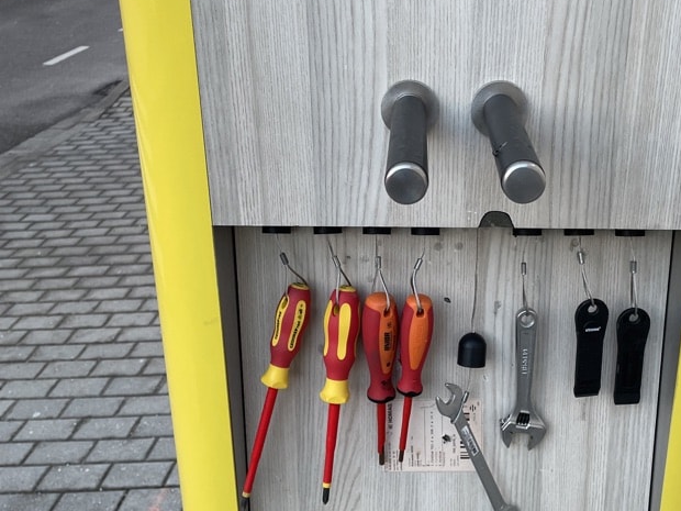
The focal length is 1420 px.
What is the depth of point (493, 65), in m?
1.24
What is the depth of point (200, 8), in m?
1.23
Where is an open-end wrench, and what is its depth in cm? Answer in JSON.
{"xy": [477, 458], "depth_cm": 144.8}
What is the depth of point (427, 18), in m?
1.23
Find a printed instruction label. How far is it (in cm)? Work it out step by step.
Location: (428, 437)
Edges: (387, 442), (479, 433)
Apparent size = √((479 - 387)² + (442 - 433)²) = 92 px
Actual size ≈ 9.6 cm
Distance from the camera = focal length × actual size / apparent size = 1420 × 9.6 / 92 = 148.2 cm
